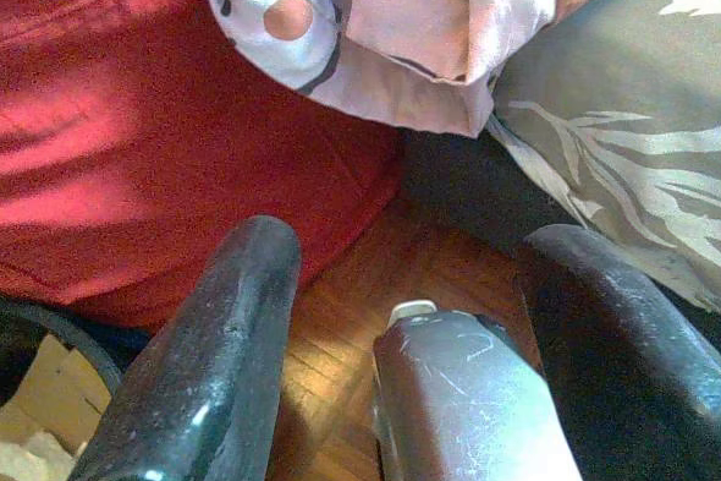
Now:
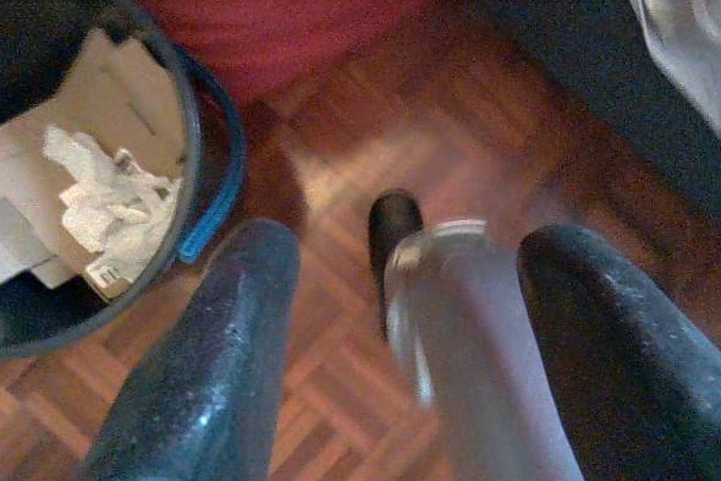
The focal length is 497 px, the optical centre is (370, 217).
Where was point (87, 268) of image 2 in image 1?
out of view
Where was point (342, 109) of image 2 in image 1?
[318, 334]
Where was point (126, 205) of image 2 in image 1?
out of view
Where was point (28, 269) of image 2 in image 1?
out of view
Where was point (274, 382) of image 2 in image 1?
on the gripper
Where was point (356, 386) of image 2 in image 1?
out of view
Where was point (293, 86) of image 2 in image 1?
hidden
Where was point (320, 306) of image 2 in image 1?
out of view
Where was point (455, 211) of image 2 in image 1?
hidden
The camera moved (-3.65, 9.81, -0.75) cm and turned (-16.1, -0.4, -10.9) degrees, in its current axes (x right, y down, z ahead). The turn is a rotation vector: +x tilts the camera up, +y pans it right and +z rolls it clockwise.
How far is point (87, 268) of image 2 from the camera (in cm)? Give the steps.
In image 1: out of view, so can't triangulate
Depth ≈ 50.0 cm
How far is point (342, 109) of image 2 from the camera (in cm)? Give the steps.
In image 1: (318, 334)
Lens distortion: small
With the camera's turn undone = (318, 334) rotated by (16.1, 0.4, 10.9) degrees = (315, 182)
Shift in y = 182 − 109 = 73 px
Pixels from centre = 182 − 217 = -35 px
Depth = (focal length × move down − pixels from centre × move ahead) / shift = (497 × 9.81 − (-35) × (-0.75)) / 73 = (4875.57 − 26.25) / 73 = 4849.32 / 73 = 66.4 cm
